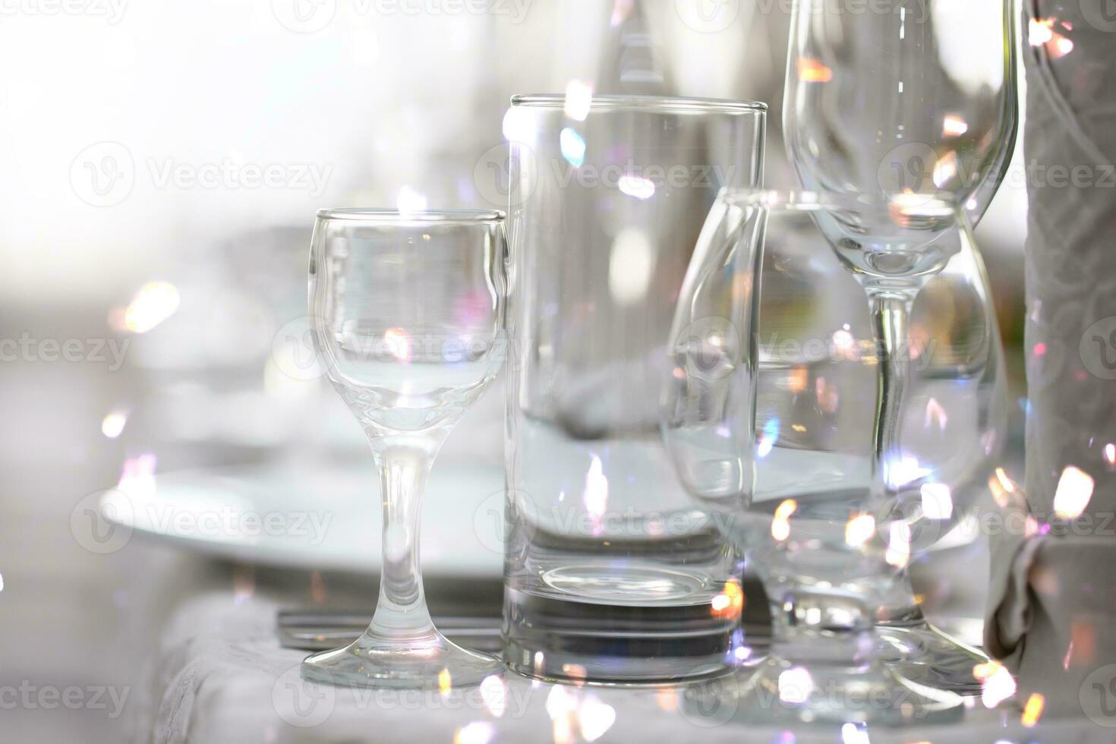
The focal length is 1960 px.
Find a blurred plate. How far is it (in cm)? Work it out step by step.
Pixel: (315, 517)
Edges: (101, 506), (499, 523)
Size in the image = √((499 - 101)² + (523 - 506)²) = 398 px
True size ≈ 12.9 cm
Distance from the camera = focal length · true size / size in the image = 1960 · 12.9 / 398 = 63.5 cm
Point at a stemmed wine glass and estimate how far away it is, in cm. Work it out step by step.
Pixel: (805, 524)
Edges: (787, 194), (827, 720)
Size in the image = √((827 - 787)² + (720 - 194)²) = 528 px
True size ≈ 12.6 cm
Distance from the camera = focal length · true size / size in the image = 1960 · 12.6 / 528 = 46.8 cm
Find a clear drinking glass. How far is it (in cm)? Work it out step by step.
Pixel: (603, 385)
Edges: (603, 679), (616, 99)
Size in the image = √((616 - 603)² + (679 - 99)²) = 580 px
True size ≈ 14.1 cm
Distance from the camera = focal length · true size / size in the image = 1960 · 14.1 / 580 = 47.6 cm
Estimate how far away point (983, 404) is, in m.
0.463
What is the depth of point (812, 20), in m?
0.484
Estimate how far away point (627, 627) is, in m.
0.474
